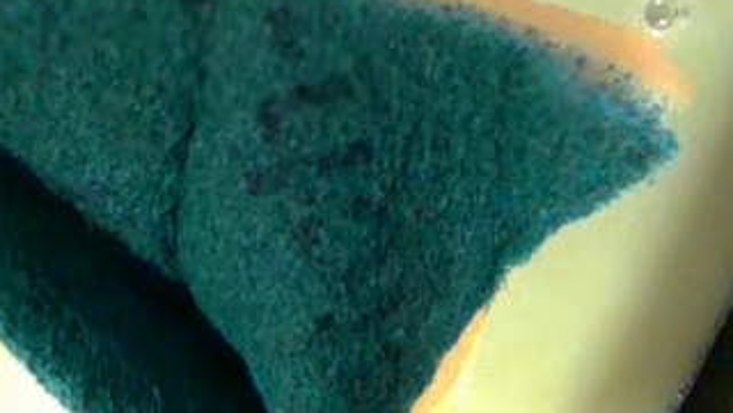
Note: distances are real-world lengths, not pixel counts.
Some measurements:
Distance (pixel (138, 83), pixel (456, 150)) = 33 mm
Distance (pixel (466, 159), pixel (683, 304)) = 128 mm
Distance (pixel (413, 333), pixel (37, 324)) = 40 mm
further back: pixel (37, 324) or pixel (683, 304) = pixel (683, 304)
depth reading for pixel (138, 83) = 74 mm
pixel (466, 159) depth estimate = 76 mm
pixel (172, 361) range from camera = 81 mm
